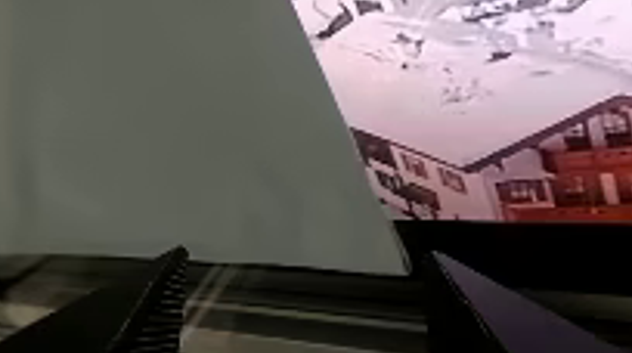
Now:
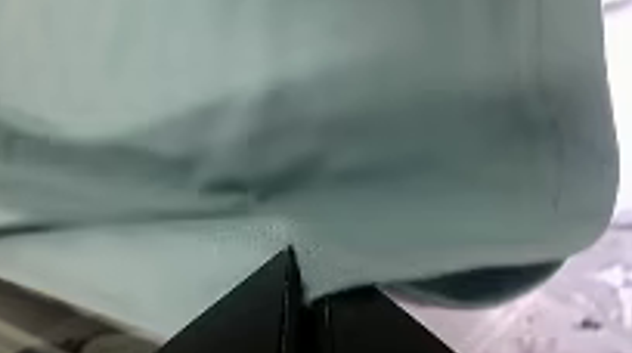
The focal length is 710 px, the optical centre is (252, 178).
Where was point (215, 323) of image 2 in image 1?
on the gripper
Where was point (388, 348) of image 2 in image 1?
on the gripper
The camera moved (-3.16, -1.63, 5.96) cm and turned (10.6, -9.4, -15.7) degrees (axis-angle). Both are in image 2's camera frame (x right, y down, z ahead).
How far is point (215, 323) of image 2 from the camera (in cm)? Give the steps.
In image 1: it moves with the camera, so can't triangulate
Depth ~ 12.7 cm
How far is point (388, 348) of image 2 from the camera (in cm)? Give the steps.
In image 1: it moves with the camera, so can't triangulate
Depth ~ 11.9 cm
